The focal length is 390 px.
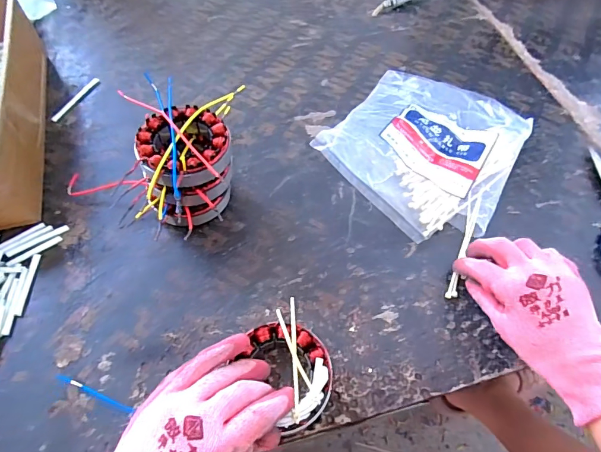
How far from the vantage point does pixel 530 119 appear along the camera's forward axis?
0.51m

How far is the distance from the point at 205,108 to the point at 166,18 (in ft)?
1.15

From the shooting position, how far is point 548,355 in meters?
0.30

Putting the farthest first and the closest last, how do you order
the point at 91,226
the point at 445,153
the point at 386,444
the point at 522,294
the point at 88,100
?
the point at 386,444 → the point at 88,100 → the point at 445,153 → the point at 91,226 → the point at 522,294

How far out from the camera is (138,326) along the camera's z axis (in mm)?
370

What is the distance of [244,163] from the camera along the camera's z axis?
0.47m

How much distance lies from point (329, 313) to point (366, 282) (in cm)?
5.0

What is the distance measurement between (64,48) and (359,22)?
18.02 inches

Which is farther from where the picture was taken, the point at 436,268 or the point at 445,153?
the point at 445,153

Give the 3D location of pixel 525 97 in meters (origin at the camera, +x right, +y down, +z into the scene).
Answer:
(0.315, -0.179, 0.543)

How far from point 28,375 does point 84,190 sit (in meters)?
0.20

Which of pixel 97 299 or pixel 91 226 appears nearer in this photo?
pixel 97 299

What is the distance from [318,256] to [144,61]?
407mm

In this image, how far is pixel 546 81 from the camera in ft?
1.82

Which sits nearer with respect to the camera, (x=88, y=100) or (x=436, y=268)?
(x=436, y=268)

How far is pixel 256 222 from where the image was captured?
432 millimetres

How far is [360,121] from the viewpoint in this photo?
43.4cm

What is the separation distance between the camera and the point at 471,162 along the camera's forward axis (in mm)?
451

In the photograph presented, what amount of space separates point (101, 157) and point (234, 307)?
25.7 cm

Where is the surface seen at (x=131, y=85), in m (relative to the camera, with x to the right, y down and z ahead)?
(-0.235, -0.195, 0.542)

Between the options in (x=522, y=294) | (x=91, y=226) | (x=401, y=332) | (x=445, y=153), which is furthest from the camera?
(x=445, y=153)

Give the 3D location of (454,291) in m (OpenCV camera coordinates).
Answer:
(0.154, 0.065, 0.388)

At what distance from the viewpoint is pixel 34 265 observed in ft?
1.29
